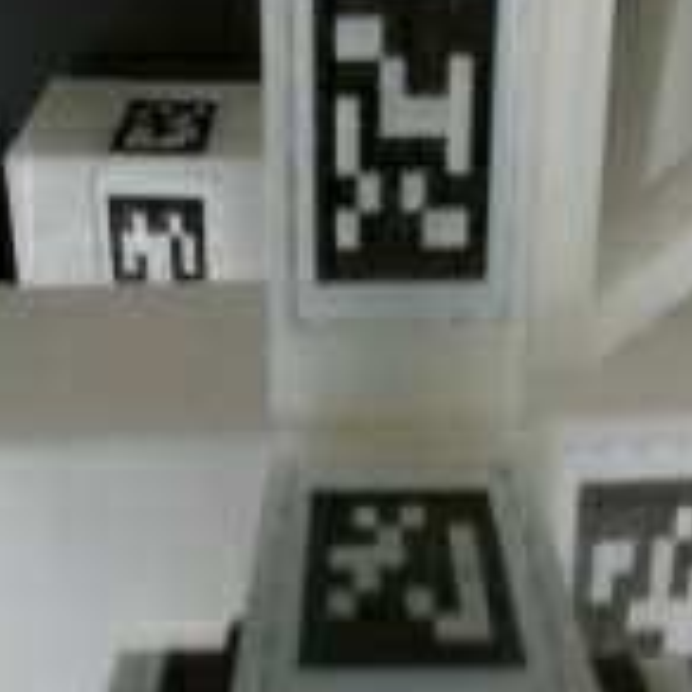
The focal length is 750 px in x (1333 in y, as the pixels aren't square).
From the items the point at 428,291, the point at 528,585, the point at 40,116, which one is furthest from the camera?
the point at 40,116

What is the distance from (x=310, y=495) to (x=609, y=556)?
0.041m

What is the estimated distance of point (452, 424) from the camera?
91 millimetres

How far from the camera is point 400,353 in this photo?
89 mm

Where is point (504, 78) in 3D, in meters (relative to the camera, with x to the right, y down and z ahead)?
(0.018, -0.017, 0.084)

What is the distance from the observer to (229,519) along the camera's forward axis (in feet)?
0.283

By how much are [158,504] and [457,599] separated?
0.036 metres

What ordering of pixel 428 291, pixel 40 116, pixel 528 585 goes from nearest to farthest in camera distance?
1. pixel 528 585
2. pixel 428 291
3. pixel 40 116

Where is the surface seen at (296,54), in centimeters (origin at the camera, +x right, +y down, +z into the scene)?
(-0.5, -1.7, 7.9)

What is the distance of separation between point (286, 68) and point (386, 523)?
29 mm

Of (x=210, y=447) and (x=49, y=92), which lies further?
(x=49, y=92)

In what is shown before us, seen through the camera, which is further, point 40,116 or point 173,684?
point 40,116

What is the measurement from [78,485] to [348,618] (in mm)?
36

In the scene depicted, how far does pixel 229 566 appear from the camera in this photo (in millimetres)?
87

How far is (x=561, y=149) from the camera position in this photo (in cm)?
9.2

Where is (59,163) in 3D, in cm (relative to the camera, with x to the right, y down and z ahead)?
(-5.9, -2.1, 15.5)

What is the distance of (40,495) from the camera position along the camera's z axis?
0.279 ft

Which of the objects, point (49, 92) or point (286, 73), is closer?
point (286, 73)

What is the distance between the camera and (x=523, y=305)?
3.55 inches

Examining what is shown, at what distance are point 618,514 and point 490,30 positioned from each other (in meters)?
0.038

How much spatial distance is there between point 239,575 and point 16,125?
12.5cm

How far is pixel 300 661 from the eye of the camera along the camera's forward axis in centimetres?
6.3

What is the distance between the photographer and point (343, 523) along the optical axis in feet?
0.242
